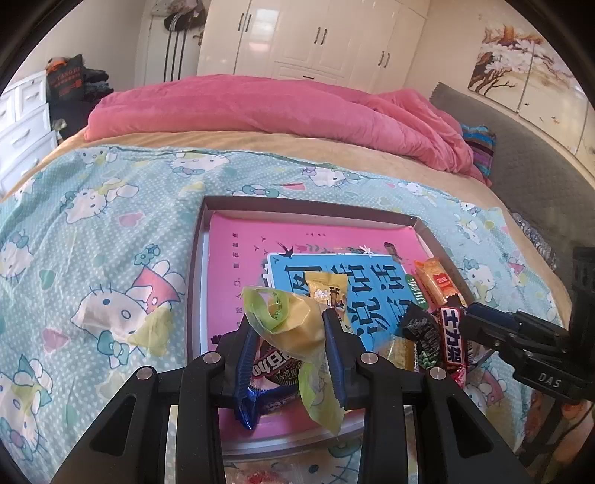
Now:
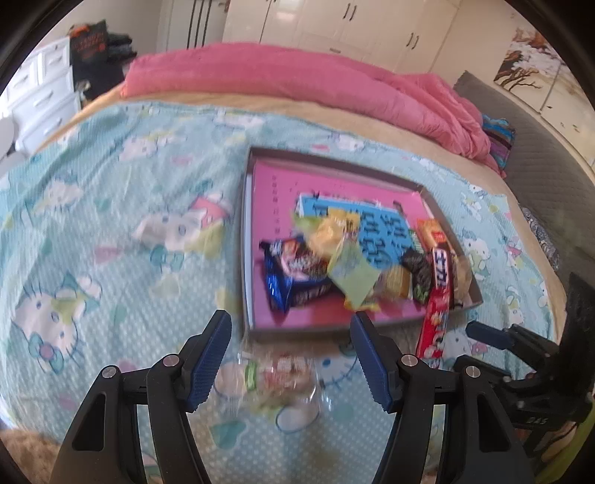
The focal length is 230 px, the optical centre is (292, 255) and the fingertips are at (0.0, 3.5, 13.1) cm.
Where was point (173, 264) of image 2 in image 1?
[120, 358]
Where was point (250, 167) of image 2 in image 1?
[205, 223]
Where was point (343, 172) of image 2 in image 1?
[321, 216]
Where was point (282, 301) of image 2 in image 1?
[247, 418]
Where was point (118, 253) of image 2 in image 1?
[65, 338]
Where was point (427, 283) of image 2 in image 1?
[434, 348]
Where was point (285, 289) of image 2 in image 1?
[250, 403]
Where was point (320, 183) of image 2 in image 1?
[294, 234]
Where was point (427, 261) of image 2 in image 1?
[434, 322]
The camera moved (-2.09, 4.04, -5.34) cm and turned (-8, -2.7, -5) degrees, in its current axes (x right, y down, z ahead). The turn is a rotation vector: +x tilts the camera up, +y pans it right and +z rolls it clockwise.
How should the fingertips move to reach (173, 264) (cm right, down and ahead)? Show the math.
In image 1: (120, 358)
Lens distortion: too large to triangulate
Depth by eye ≈ 19.1 cm
Right of the camera ≈ -11.0 cm
Down from the camera ≈ 0.9 cm
Offset = (right, down, depth) - fingertips = (-11.0, 0.9, 19.1) - (0.0, 3.5, 13.1) = (-11.0, -2.6, 6.0) cm
Is that point where the fingertips would close? no
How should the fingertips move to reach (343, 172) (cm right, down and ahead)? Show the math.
In image 1: (321, 216)
Lens distortion: too large to triangulate
Depth by eye ≈ 31.7 cm
Right of the camera ≈ 7.4 cm
Down from the camera ≈ -12.2 cm
Offset = (right, down, depth) - fingertips = (7.4, -12.2, 31.7) - (0.0, 3.5, 13.1) = (7.4, -15.7, 18.6) cm
Is that point where the fingertips would close? no
